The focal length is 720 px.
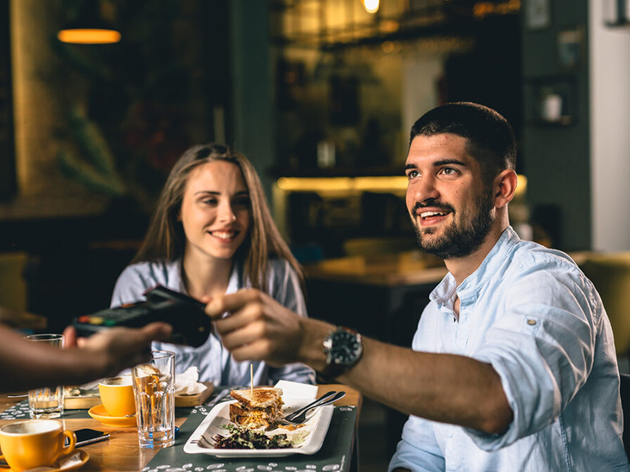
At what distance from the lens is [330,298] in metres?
4.50

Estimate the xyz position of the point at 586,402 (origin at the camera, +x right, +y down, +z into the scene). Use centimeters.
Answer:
(51, 31, 134)

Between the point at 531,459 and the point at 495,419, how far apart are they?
0.31 meters

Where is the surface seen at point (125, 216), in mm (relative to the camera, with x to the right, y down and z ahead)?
(-1939, -201, 7426)

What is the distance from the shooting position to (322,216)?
833cm

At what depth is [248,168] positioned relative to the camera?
2.46 meters

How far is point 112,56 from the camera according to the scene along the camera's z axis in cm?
756

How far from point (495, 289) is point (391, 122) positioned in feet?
26.0

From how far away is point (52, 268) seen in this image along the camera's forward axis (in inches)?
254

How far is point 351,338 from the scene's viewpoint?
109cm

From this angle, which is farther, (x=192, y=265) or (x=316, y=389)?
(x=192, y=265)

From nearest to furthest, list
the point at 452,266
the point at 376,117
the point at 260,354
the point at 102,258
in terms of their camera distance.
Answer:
the point at 260,354 → the point at 452,266 → the point at 102,258 → the point at 376,117

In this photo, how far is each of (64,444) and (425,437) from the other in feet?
2.63

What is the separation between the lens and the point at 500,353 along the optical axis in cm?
111

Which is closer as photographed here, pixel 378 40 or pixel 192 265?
pixel 192 265

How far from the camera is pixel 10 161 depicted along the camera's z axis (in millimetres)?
6889

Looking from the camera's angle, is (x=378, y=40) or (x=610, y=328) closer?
(x=610, y=328)

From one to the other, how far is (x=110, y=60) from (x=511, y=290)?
6973mm

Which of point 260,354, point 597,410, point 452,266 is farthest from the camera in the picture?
point 452,266

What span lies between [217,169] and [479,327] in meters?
1.25

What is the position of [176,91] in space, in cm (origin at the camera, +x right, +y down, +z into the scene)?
(-155, -162, 808)

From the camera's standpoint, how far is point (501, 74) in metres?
7.12

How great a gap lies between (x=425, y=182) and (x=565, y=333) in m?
0.49
